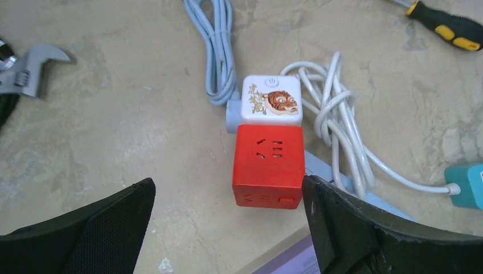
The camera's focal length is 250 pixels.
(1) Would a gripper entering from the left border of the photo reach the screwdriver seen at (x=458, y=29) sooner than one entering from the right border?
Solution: No
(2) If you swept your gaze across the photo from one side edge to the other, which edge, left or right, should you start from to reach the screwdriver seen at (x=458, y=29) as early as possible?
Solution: Right
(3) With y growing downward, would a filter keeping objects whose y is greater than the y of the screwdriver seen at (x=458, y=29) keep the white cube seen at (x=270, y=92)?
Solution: Yes
